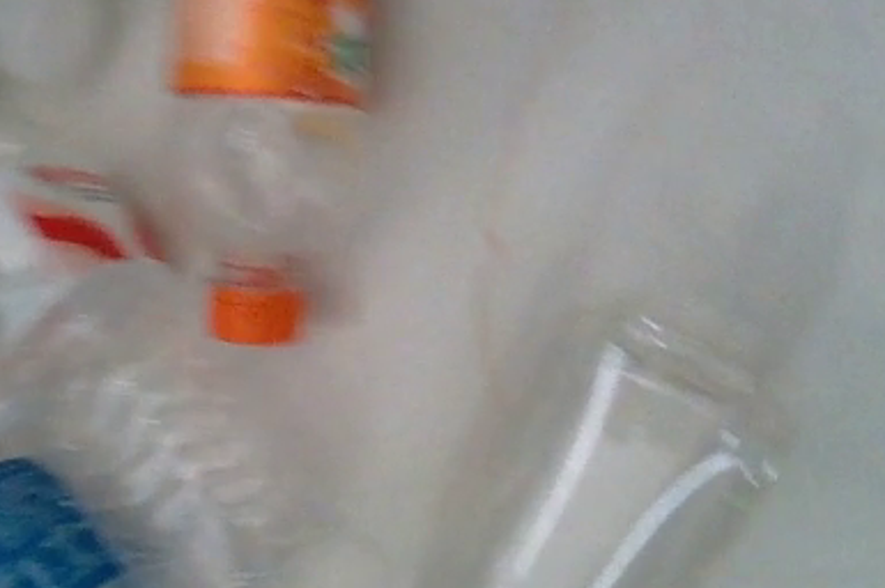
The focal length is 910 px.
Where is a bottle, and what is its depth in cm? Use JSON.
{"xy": [274, 31], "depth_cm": 23.9}
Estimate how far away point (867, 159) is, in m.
0.227
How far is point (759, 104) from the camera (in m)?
0.236
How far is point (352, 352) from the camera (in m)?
0.299
